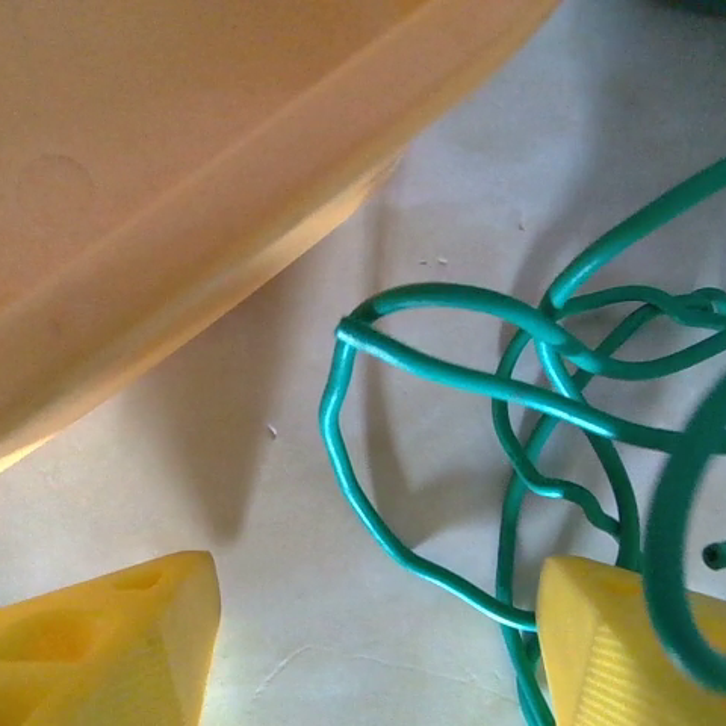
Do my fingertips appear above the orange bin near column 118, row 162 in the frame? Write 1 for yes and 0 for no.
0
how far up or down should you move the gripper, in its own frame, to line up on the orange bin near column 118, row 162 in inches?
up: 2.3 inches
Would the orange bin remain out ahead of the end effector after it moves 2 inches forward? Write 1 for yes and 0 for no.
0
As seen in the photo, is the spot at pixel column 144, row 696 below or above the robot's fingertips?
below
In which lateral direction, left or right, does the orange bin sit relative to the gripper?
left
